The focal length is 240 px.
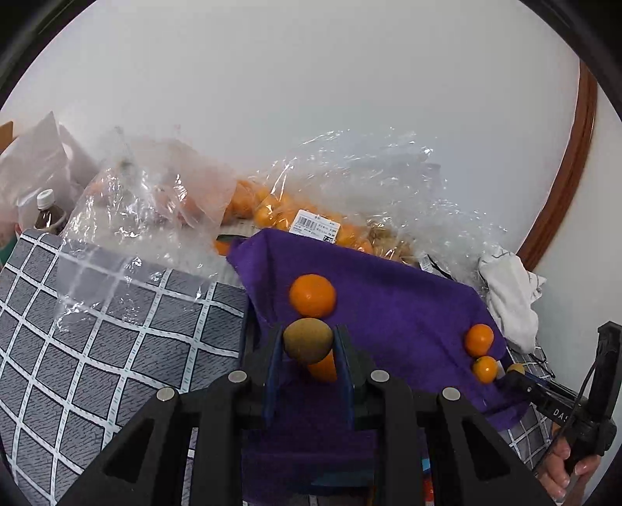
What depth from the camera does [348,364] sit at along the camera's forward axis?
3.42 inches

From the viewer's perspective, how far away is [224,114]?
0.289 m

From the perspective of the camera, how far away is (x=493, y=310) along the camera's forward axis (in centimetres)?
32.9

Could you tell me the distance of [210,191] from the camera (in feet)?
0.754

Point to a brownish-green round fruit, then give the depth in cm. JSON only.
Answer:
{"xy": [308, 339], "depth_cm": 10.8}

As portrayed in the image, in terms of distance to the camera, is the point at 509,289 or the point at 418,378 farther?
the point at 509,289

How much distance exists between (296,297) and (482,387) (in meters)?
0.239

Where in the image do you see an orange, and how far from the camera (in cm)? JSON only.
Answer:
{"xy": [312, 295], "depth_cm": 19.7}

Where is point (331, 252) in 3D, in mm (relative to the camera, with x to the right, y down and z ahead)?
(26, -18, 253)

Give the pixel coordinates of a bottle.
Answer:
[49, 214]

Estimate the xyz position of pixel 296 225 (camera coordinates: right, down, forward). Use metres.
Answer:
(-0.013, -0.056, 0.300)

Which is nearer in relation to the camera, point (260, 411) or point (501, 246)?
point (260, 411)

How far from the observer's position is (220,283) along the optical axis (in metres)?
0.205

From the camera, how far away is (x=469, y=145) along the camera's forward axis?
0.334 m

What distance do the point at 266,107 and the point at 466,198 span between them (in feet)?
1.380

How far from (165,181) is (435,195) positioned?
0.403 metres

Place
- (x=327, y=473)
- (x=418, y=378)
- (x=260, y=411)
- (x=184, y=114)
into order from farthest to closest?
(x=184, y=114)
(x=418, y=378)
(x=327, y=473)
(x=260, y=411)

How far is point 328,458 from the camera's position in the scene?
3.72 inches

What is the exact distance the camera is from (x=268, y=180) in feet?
1.001

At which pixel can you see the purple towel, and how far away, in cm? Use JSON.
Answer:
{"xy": [397, 304], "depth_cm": 27.1}

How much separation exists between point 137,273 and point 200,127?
25.6cm
